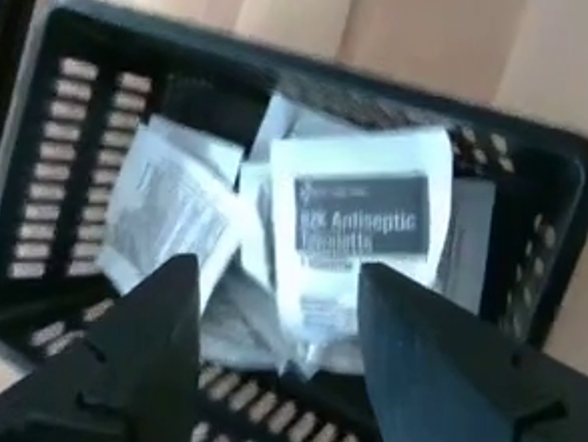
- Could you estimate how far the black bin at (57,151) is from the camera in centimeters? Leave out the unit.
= 20.2
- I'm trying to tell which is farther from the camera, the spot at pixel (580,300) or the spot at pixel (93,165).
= spot at pixel (93,165)
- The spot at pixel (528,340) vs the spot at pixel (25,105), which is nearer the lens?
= spot at pixel (528,340)
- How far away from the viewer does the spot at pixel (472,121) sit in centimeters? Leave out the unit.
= 13.8
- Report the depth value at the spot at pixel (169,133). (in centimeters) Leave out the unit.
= 21.3
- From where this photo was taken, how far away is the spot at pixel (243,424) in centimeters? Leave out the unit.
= 19.2
